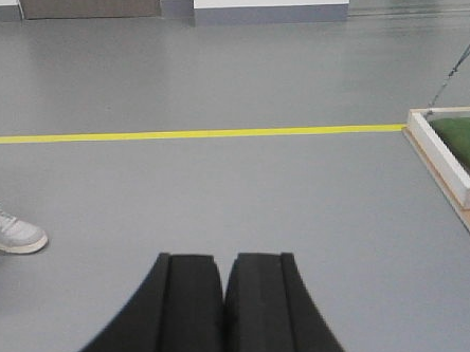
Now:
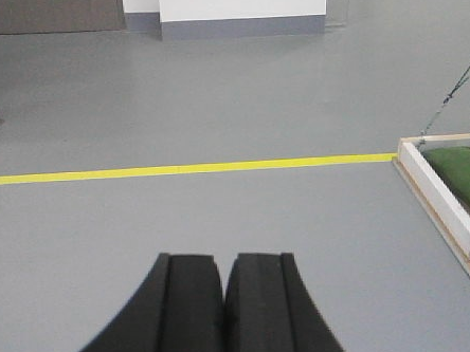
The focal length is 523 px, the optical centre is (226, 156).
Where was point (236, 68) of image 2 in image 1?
[263, 50]
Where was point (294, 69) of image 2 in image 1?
[317, 52]
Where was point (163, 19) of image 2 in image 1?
[196, 6]
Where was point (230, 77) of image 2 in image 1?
[257, 58]
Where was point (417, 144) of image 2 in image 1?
[425, 114]
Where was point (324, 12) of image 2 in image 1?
[347, 1]
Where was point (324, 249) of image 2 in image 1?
[336, 199]
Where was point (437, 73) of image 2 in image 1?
[452, 58]
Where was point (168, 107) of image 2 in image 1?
[200, 82]
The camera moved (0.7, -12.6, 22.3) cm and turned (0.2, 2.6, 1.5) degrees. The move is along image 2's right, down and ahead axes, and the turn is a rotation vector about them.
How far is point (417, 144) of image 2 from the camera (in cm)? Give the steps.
In image 1: (425, 114)
Lens distortion: small
Corrected for the turn = (425, 114) rotated by (-0.2, -2.6, -1.5) degrees = (397, 112)
Disparity in y = 112 − 144 = -32 px
Pixels from centre = 112 − 156 = -44 px
Depth = (focal length × move down − pixels from centre × move ahead) / disparity = (523 × (-12.6) − (-44) × 22.3) / (-32) = (-6589.8 − (-981.2)) / (-32) = -5608.6 / (-32) = 175.3 cm
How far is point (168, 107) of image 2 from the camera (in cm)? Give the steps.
In image 1: (200, 82)
Lens distortion: small
Corrected for the turn = (200, 82) rotated by (-0.2, -2.6, -1.5) degrees = (174, 85)
Disparity in y = 85 − 107 = -22 px
Pixels from centre = 85 − 156 = -71 px
Depth = (focal length × move down − pixels from centre × move ahead) / disparity = (523 × (-12.6) − (-71) × 22.3) / (-22) = (-6589.8 − (-1583.3)) / (-22) = -5006.5 / (-22) = 227.6 cm
